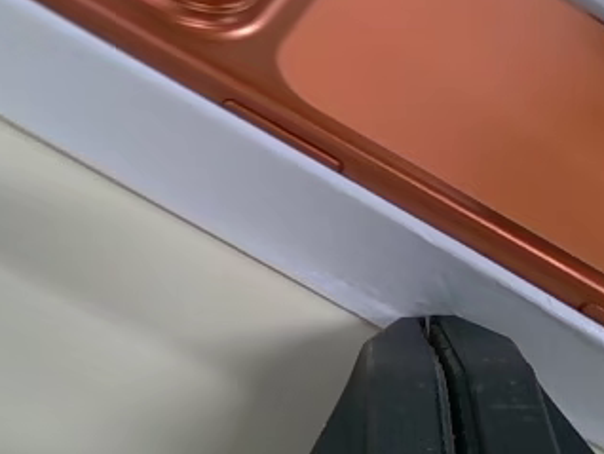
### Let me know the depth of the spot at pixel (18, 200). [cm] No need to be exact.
10 centimetres

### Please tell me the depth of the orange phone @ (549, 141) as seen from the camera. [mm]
113 millimetres

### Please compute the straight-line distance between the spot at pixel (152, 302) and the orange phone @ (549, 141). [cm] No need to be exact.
6 centimetres

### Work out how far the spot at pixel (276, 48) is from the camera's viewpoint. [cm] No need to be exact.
10 centimetres

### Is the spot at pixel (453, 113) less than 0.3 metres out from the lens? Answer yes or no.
yes

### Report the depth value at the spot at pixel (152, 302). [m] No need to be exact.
0.10 metres

